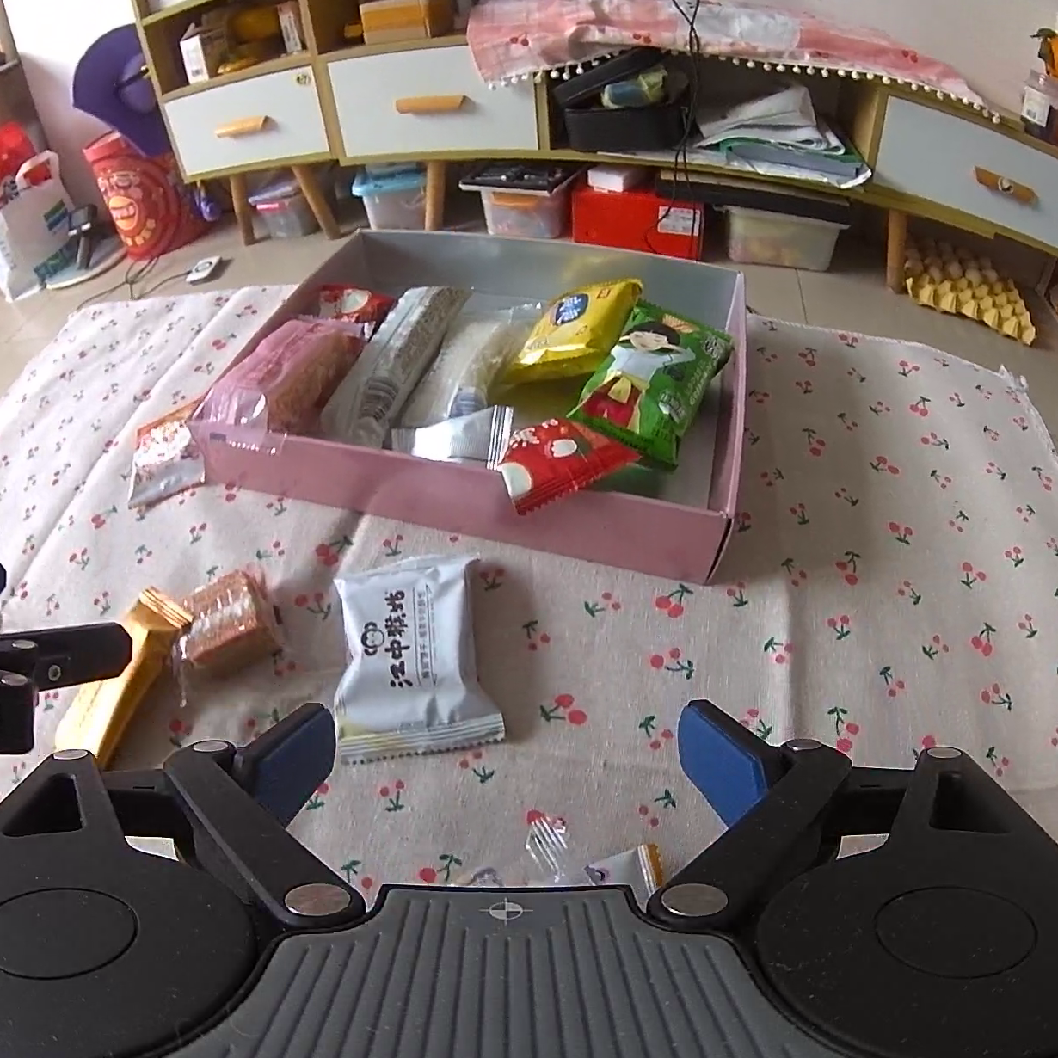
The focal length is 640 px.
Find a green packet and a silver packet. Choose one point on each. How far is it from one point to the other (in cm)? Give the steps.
Green packet: at (646, 389), depth ≈ 26.8 cm
Silver packet: at (474, 439), depth ≈ 26.4 cm
Gap in the image plane ≈ 7.8 cm
Depth gap = 26.8 − 26.4 = 0.4 cm
Straight-line distance = √(gap in the image plane² + depth gap²) = √(7.8² + 0.4²) = 7.8 cm
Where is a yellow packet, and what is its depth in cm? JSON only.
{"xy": [580, 327], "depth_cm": 31.6}
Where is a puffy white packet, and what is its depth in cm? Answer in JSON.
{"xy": [408, 695], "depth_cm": 22.9}
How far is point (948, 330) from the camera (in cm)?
88.2
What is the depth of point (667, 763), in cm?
21.9
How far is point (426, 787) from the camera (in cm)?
22.0
